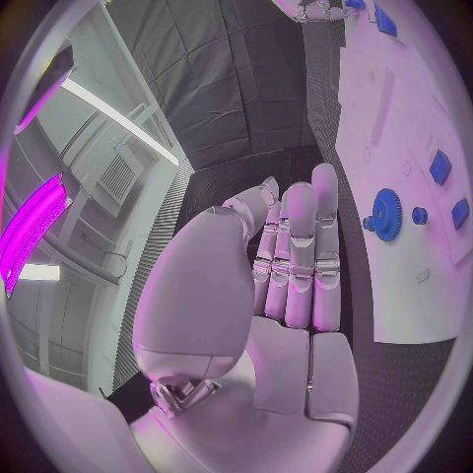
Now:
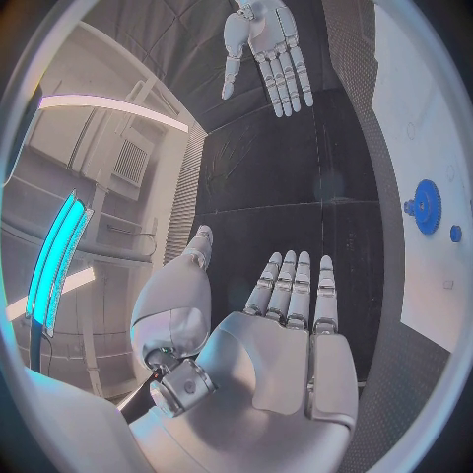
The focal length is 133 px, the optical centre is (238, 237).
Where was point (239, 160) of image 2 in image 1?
[220, 200]
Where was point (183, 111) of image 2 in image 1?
[176, 146]
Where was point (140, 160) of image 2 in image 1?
[127, 178]
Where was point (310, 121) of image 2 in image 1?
[288, 172]
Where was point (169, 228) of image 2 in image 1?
[143, 253]
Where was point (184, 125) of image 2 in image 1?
[175, 158]
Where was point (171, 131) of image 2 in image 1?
[162, 161]
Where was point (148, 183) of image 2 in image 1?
[130, 205]
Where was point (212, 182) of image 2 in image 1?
[191, 217]
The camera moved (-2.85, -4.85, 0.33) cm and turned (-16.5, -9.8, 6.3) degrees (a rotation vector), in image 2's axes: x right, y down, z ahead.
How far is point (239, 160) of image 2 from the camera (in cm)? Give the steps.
Same point in image 1: (220, 200)
Lens distortion: too large to triangulate
Depth by eye: about 93.6 cm
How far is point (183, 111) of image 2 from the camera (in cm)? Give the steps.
Same point in image 1: (176, 146)
Lens distortion: too large to triangulate
Depth by eye: about 177.4 cm
